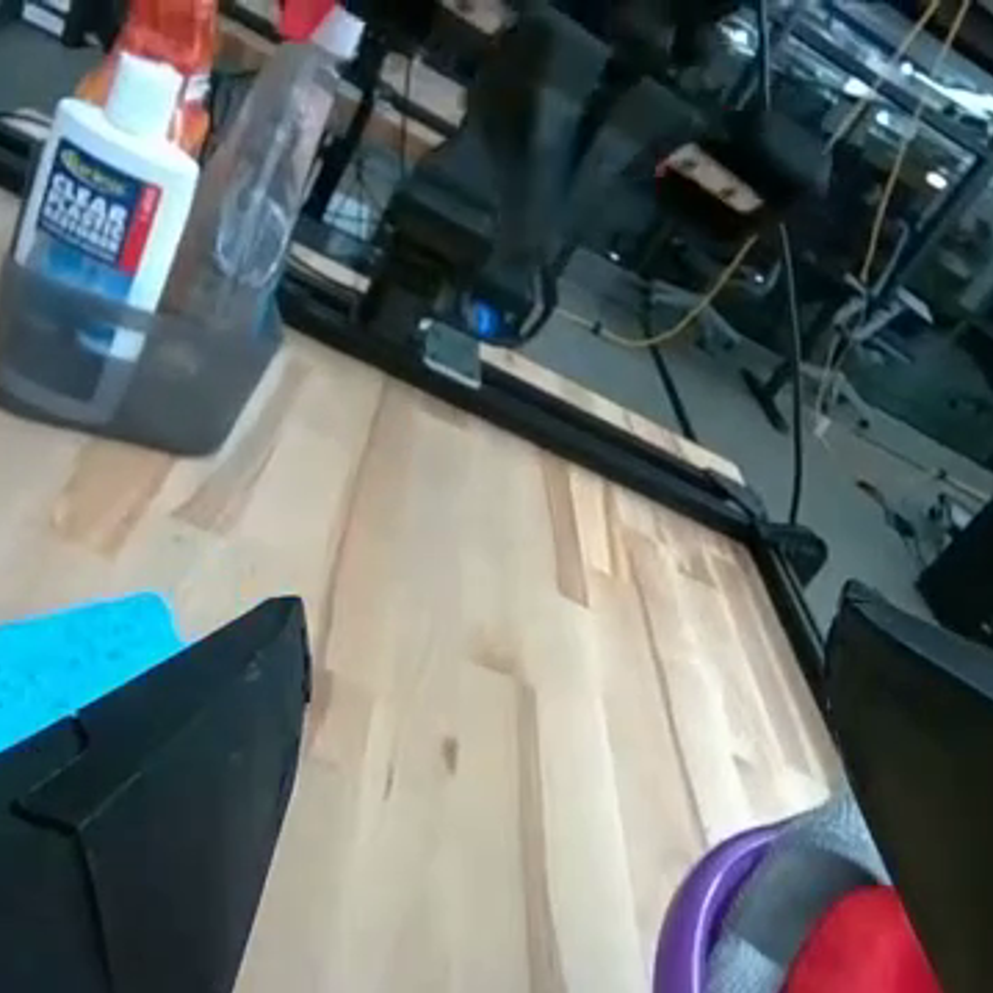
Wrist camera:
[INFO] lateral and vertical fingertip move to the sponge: 0.175 m left and 0.118 m down
